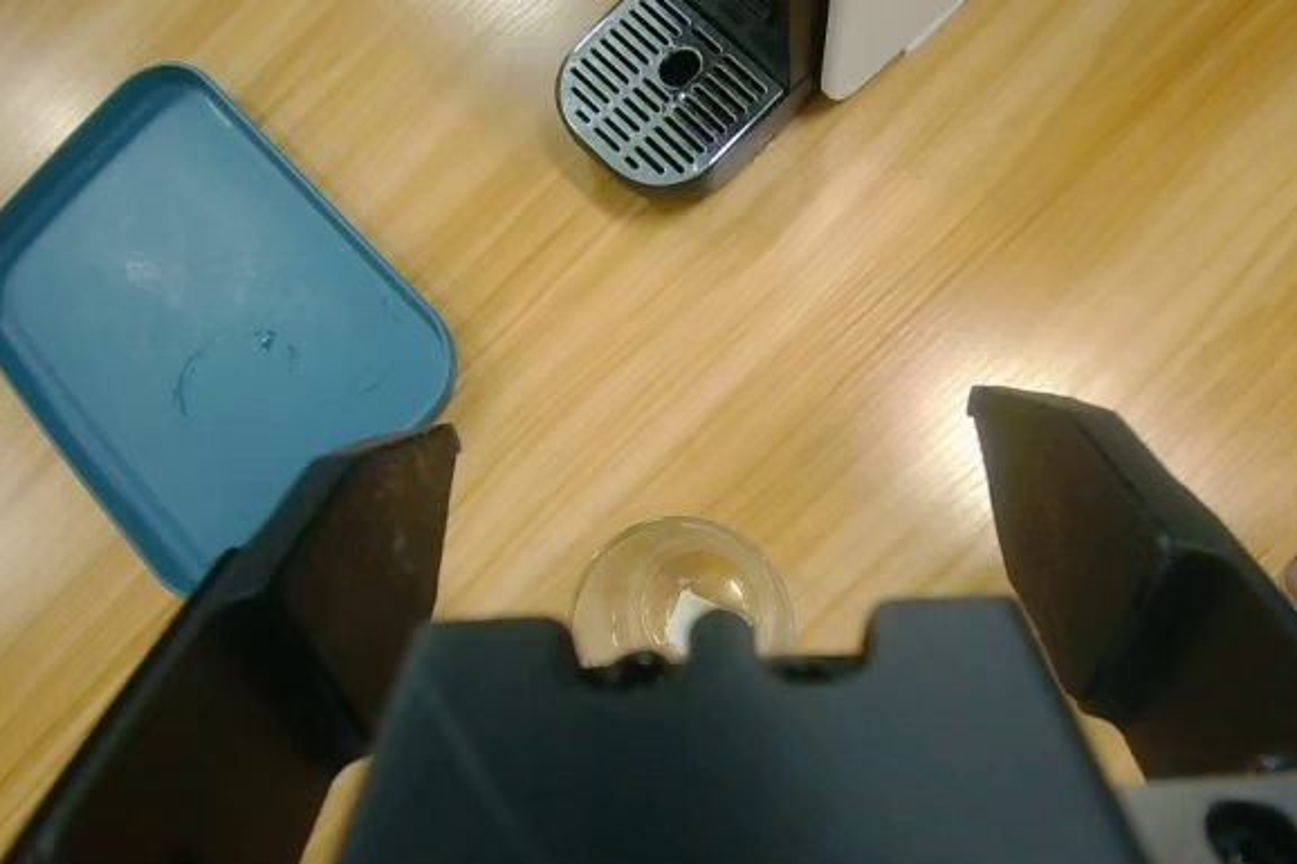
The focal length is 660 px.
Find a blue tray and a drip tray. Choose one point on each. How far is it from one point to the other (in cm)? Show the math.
Blue tray: pixel (198, 328), depth: about 31.0 cm
Drip tray: pixel (658, 95), depth: about 27.9 cm
Gap across the image: about 23.6 cm
Depth gap = 31.0 - 27.9 = 3.1 cm
Straight-line distance = sqrt(gap across the image^2 + depth gap^2) = sqrt(23.6^2 + 3.1^2) = 23.8 cm
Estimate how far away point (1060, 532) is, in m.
0.09
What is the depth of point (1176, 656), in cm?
7.8
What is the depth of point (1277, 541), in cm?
26.9
